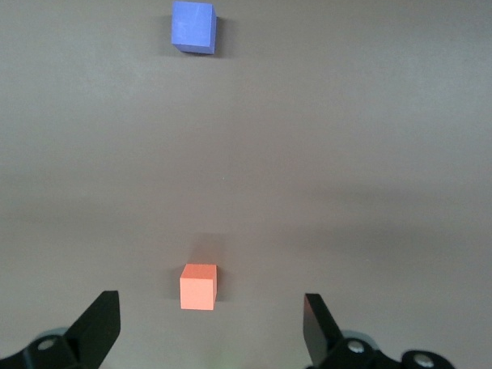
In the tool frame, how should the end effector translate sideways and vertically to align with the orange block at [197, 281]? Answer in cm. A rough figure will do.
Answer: Aligning the claw with the orange block at [197, 281] in the gripper frame takes 5 cm to the left and 16 cm down.
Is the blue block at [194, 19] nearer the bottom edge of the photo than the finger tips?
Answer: No.
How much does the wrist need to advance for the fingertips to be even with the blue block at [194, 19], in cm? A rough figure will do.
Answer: About 34 cm along the axis.
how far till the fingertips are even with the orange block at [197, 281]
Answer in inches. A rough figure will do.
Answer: Approx. 15 in.
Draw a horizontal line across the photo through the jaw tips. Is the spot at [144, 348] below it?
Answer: Yes.
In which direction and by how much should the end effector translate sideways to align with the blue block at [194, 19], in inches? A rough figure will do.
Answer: It's 2 in to the left.
